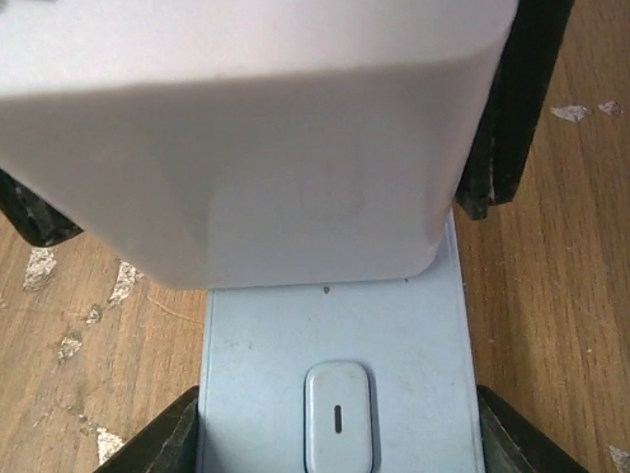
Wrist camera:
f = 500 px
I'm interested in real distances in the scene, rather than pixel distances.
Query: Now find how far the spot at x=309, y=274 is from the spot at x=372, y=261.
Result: Around 0.4 inches.
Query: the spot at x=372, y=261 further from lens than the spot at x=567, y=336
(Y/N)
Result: N
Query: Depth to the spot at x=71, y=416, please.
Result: The spot at x=71, y=416 sits about 4.2 inches away.
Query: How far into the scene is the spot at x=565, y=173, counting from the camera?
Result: 4.7 inches or so.
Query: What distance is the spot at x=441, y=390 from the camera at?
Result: Roughly 3.0 inches from the viewpoint.
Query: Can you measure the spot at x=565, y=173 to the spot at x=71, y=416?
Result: The distance is about 5.0 inches.
